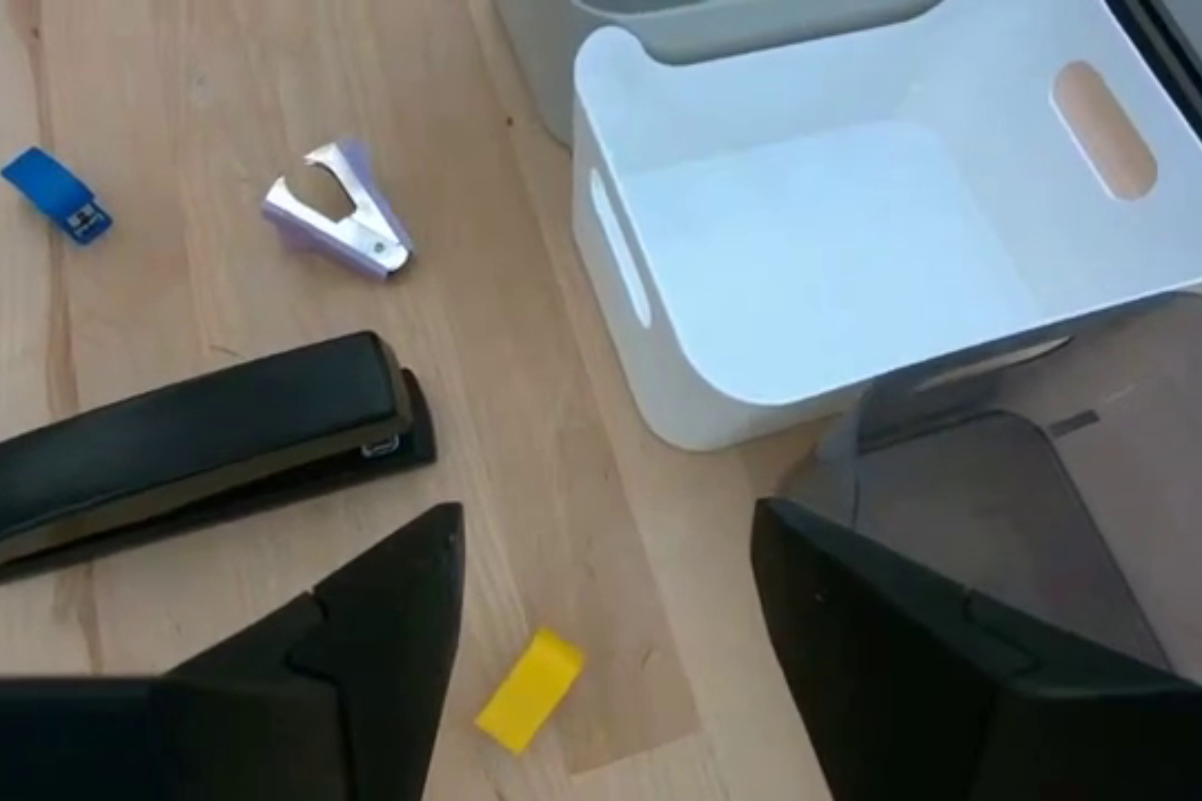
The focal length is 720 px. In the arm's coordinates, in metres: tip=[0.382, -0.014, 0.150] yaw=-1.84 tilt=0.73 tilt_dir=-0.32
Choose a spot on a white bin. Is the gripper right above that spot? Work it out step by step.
White bin: at (869, 201)
Spot straight below the gripper: (548, 611)
Error right in the picture ≈ 0.143 m
Error up in the picture ≈ 0.174 m
Picture right, in the arm's axes = (cos(yaw), sin(yaw)) = (cos(-1.84), sin(-1.84)) = (-0.266, -0.964)
Picture up, in the arm's axes = (-sin(yaw), cos(yaw)) = (0.964, -0.266)
Move = error right × picture right + error up × picture up = 0.143 × (-0.266, -0.964) + 0.174 × (0.964, -0.266) = (0.130, -0.184) m
Target = tip + move = (0.382, -0.014) + (0.130, -0.184) = (0.512, -0.198) m
Distance to move = √(0.130² + (-0.184)²) = 0.225 m
Lined up (within 0.02 m)? 0.225 ≥ 0.02, so no
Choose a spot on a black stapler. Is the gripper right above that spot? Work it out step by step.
Black stapler: at (179, 481)
Spot straight below the gripper: (548, 611)
Error right in the picture ≈ -0.111 m
Error up in the picture ≈ 0.031 m
Picture right, in the arm's axes = (cos(yaw), sin(yaw)) = (cos(-1.84), sin(-1.84)) = (-0.266, -0.964)
Picture up, in the arm's axes = (-sin(yaw), cos(yaw)) = (0.964, -0.266)
Move = error right × picture right + error up × picture up = -0.111 × (-0.266, -0.964) + 0.031 × (0.964, -0.266) = (0.059, 0.099) m
Target = tip + move = (0.382, -0.014) + (0.059, 0.099) = (0.441, 0.085) m
Distance to move = √(0.059² + 0.099²) = 0.115 m
Lined up (within 0.02 m)? 0.115 ≥ 0.02, so no
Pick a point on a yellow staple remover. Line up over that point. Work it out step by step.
Yellow staple remover: at (533, 684)
Spot straight below the gripper: (548, 611)
Error right in the picture ≈ -0.006 m
Error up in the picture ≈ -0.023 m
Picture right, in the arm's axes = (cos(yaw), sin(yaw)) = (cos(-1.84), sin(-1.84)) = (-0.266, -0.964)
Picture up, in the arm's axes = (-sin(yaw), cos(yaw)) = (0.964, -0.266)
Move = error right × picture right + error up × picture up = -0.006 × (-0.266, -0.964) + (-0.023) × (0.964, -0.266) = (-0.021, 0.012) m
Target = tip + move = (0.382, -0.014) + (-0.021, 0.012) = (0.361, -0.002) m
Distance to move = √((-0.021)² + 0.012²) = 0.024 m
Lined up before moving (within 0.02 m)? 0.024 ≥ 0.02, so no
